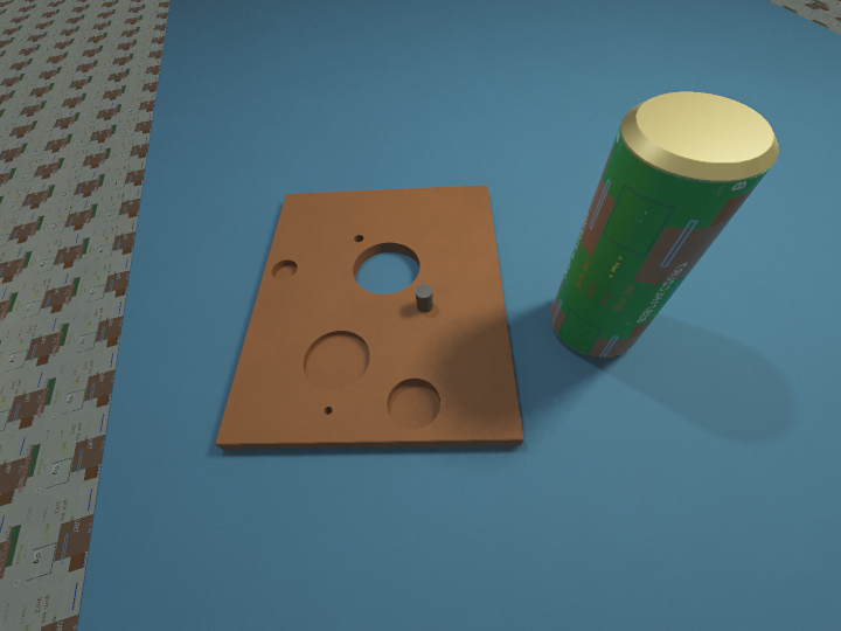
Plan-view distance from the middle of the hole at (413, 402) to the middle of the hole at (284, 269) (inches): 5.4
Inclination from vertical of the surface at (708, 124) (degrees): 90
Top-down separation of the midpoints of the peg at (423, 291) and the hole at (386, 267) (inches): 1.7
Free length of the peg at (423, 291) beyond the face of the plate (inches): 0.6
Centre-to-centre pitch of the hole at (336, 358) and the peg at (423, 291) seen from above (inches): 2.5
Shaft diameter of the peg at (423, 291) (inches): 0.4
